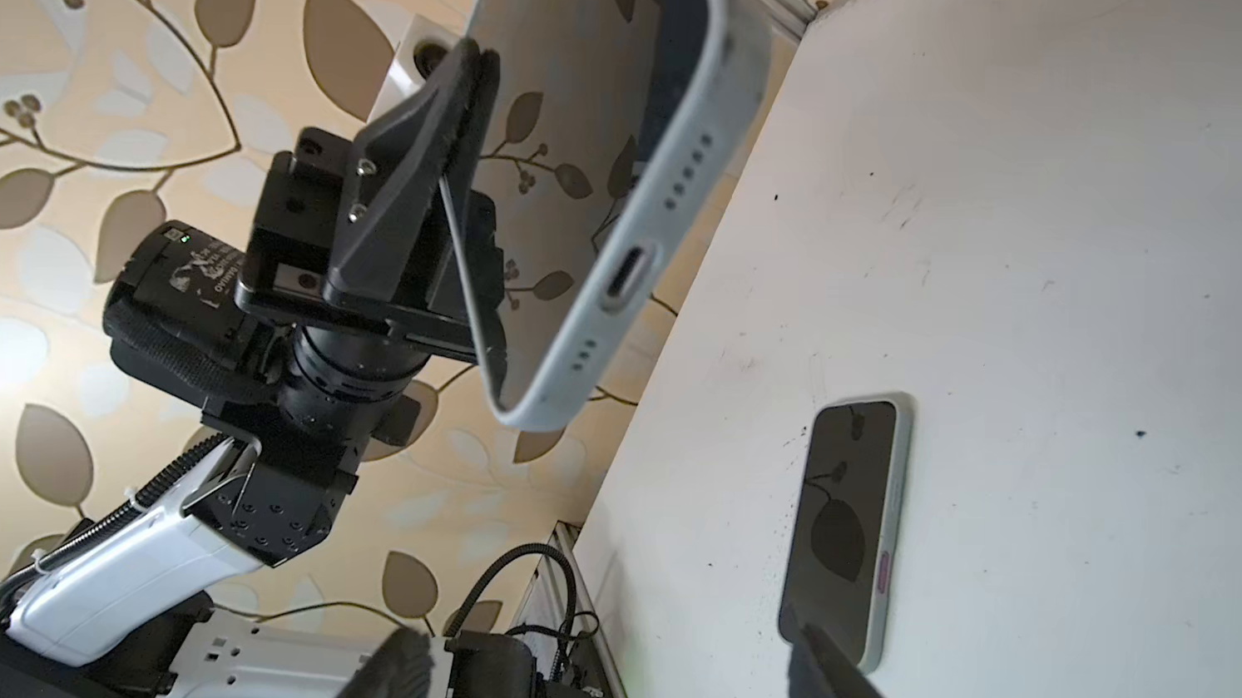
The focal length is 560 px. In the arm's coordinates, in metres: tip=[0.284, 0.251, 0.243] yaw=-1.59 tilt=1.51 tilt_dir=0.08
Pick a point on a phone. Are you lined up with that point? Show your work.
Phone: at (632, 48)
Spot straight below the gripper: below the picture
Offset right in the picture ≈ 0.072 m
Offset up in the picture ≈ 0.041 m
Picture right, in the arm's axes = (cos(yaw), sin(yaw)) = (cos(-1.59), sin(-1.59)) = (-0.019, -1.000)
Picture up, in the arm's axes = (-sin(yaw), cos(yaw)) = (1.000, -0.019)
Move = offset right * picture right + offset up * picture up = 0.072 * (-0.019, -1.000) + 0.041 * (1.000, -0.019) = (0.040, -0.073) m
New position = tip + move = (0.284, 0.251) + (0.040, -0.073) = (0.324, 0.178) m
Length of the move = sqrt(0.040^2 + (-0.073)^2) = 0.083 m
Lined up (within 0.02 m)? 0.083 >= 0.02, so no
